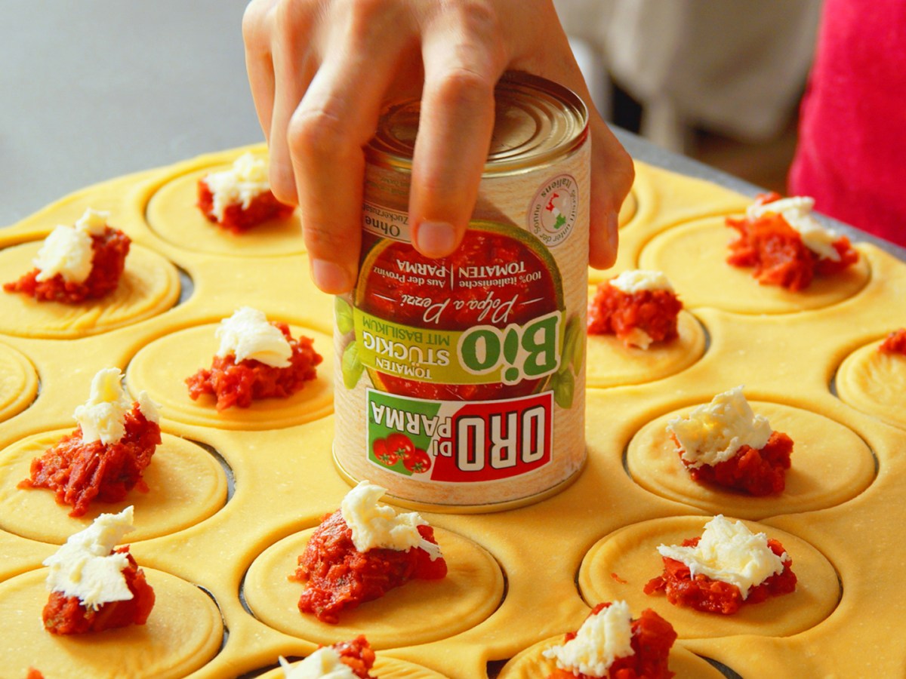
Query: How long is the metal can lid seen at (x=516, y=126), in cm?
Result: My estimate is 6.7 cm.
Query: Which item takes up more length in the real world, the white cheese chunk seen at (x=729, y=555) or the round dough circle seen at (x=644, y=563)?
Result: The round dough circle is bigger in reality.
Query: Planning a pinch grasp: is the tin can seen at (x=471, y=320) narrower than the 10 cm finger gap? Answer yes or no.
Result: Yes.
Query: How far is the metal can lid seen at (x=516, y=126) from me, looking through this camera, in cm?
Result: Looks like 58.1 cm.
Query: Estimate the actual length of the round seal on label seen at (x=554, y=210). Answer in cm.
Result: Somewhere around 2.2 cm.
